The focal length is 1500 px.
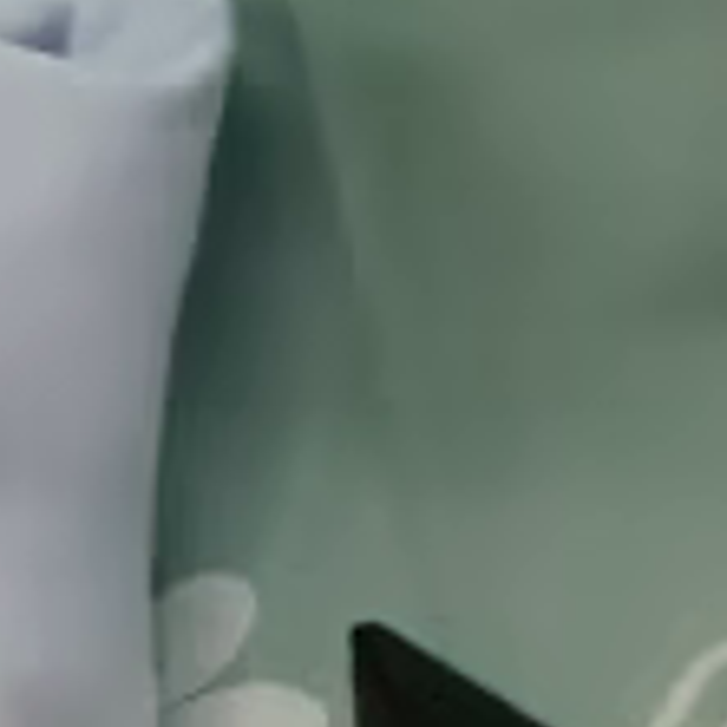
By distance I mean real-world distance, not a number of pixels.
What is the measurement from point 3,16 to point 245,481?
0.07 m

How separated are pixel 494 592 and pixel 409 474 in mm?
18

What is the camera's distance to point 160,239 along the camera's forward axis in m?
0.20

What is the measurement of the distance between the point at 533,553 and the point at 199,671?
0.199 ft

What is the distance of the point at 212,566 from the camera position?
217mm

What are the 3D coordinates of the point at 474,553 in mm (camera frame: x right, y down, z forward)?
(14, 24, 194)

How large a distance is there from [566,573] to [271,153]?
64mm

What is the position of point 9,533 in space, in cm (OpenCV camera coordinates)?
(-5.1, 2.5, 21.3)

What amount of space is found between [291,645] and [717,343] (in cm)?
7.7

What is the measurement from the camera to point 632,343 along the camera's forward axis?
6.95 inches

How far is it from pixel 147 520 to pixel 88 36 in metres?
0.07

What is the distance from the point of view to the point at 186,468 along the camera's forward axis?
214mm

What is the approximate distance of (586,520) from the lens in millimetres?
185

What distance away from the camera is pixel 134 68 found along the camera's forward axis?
7.55 inches

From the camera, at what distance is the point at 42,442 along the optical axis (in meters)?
0.21

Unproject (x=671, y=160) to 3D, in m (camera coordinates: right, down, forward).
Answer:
(0.033, -0.022, 0.169)

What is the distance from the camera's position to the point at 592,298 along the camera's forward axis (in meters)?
0.18

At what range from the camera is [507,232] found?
180 millimetres
